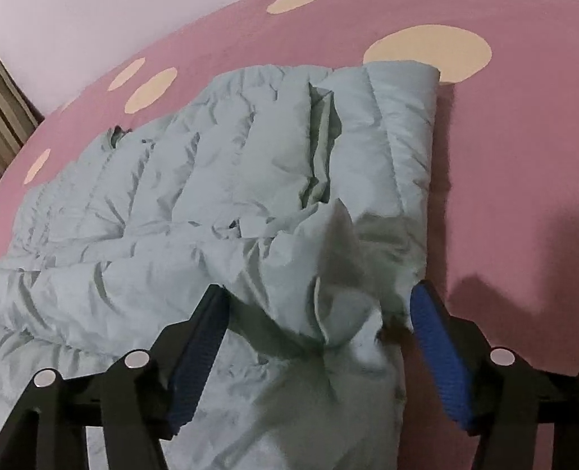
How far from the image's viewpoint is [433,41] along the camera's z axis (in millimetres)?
233

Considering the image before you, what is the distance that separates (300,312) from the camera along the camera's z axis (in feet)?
0.364

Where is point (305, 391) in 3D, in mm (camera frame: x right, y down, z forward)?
(5, 56, 113)

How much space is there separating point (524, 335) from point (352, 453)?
0.081 m

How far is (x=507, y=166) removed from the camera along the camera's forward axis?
15.2 centimetres

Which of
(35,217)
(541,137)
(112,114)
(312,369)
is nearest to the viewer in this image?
(312,369)

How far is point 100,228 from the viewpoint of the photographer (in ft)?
0.748

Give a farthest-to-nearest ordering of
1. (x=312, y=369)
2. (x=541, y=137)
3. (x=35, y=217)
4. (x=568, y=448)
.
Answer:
(x=35, y=217) → (x=541, y=137) → (x=312, y=369) → (x=568, y=448)

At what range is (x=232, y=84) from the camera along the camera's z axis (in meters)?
0.274

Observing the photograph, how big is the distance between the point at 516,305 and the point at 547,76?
167 mm

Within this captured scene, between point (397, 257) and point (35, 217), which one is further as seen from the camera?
point (35, 217)

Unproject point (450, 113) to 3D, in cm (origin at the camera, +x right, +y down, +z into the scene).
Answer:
(9.9, -7.5, 18.6)

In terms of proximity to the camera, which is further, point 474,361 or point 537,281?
point 537,281

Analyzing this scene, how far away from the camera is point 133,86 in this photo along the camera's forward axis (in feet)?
1.646

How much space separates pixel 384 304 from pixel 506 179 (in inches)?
3.72

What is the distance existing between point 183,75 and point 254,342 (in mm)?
406

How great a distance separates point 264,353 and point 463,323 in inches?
2.77

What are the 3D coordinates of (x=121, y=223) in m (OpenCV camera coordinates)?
(-0.119, -0.006, 0.224)

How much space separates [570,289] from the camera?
10.9 centimetres

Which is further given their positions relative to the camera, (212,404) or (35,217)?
(35,217)

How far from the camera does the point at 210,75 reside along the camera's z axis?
0.371m

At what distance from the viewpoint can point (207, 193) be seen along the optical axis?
19.3cm

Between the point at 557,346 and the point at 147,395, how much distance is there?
142 mm
